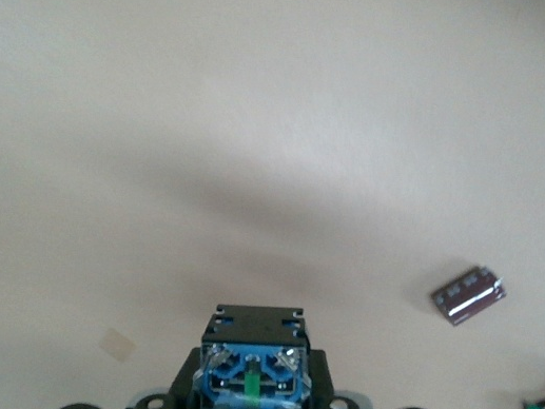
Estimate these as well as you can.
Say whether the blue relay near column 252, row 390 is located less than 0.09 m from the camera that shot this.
no
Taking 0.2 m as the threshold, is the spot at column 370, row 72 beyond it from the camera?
yes
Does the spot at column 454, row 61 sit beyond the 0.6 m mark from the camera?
no
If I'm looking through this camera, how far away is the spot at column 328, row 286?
0.361 m.
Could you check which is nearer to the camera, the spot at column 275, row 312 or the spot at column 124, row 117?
The spot at column 275, row 312 is closer.
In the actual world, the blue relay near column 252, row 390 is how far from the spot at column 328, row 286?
Around 0.238 m.
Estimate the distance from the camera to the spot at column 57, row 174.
Approximately 0.366 m.
